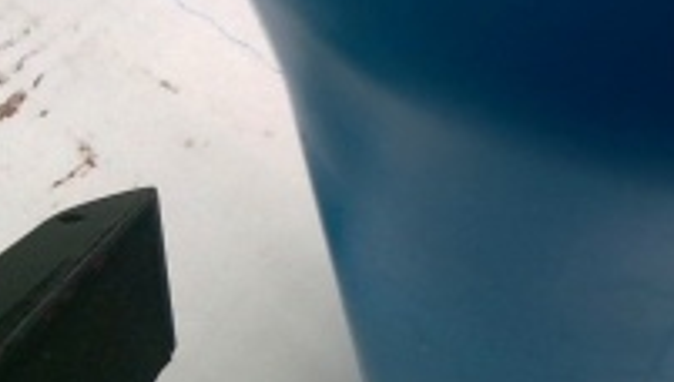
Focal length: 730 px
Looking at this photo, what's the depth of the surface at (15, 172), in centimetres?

21.5 cm

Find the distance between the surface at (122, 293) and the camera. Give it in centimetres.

8.5 cm

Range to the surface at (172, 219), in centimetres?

20.1 cm

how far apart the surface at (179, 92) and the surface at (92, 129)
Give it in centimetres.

2.6 cm

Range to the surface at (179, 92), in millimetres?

224 mm

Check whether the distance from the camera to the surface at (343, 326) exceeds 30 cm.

No

